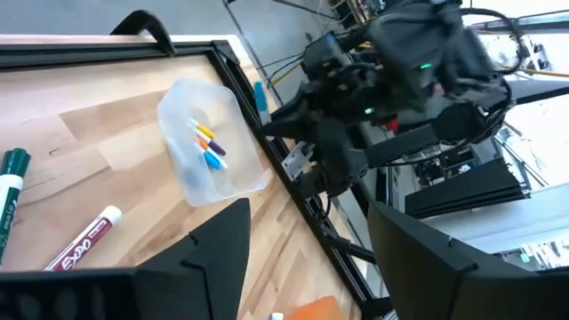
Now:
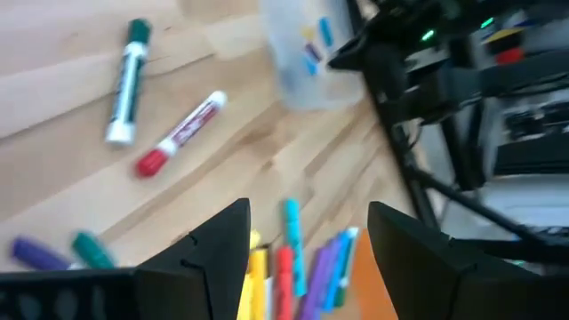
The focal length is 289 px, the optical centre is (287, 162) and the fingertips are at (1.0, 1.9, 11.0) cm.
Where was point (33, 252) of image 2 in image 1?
out of view
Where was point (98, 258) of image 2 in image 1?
out of view
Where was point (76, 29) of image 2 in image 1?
out of view
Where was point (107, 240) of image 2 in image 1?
out of view
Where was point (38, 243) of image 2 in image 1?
out of view
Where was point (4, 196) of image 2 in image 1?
out of view
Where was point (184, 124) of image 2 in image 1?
[69, 249]
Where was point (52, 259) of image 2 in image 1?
out of view
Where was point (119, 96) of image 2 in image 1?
out of view
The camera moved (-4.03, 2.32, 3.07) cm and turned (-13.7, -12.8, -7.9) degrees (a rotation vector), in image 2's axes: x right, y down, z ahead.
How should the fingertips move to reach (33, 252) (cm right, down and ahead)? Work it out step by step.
In image 1: out of view, so can't triangulate
Depth ≈ 19.5 cm
Right of the camera ≈ -17.4 cm
Down from the camera ≈ 6.1 cm
From the fingertips = (right, down, depth) − fingertips = (-17.4, 6.1, 19.5) − (1.0, 1.9, 11.0) = (-18.4, 4.2, 8.5) cm
Would the fingertips close on that exact spot? no
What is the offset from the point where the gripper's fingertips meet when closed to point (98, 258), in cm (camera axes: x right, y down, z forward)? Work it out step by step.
In image 1: out of view, so can't triangulate
Depth ≈ 21.9 cm
Right of the camera ≈ -14.5 cm
Down from the camera ≈ 7.3 cm
From the fingertips = (right, down, depth) − fingertips = (-14.5, 7.3, 21.9) − (1.0, 1.9, 11.0) = (-15.5, 5.4, 10.9) cm
Would the fingertips close on that exact spot? no
